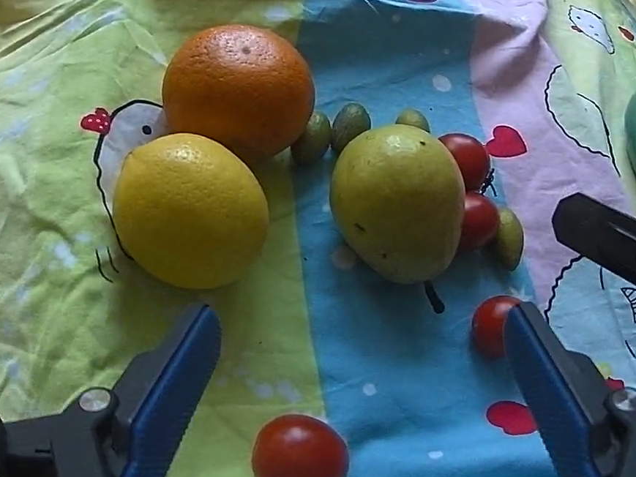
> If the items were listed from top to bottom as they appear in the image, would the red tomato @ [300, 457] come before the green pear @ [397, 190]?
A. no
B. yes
A
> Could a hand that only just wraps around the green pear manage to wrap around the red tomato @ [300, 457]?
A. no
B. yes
B
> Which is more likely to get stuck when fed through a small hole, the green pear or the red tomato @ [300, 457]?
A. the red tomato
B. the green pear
B
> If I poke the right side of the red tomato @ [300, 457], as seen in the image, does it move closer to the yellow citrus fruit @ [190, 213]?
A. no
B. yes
B
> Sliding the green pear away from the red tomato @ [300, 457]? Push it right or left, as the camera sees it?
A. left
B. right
B
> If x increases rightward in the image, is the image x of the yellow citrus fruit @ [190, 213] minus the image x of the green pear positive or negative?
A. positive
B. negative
B
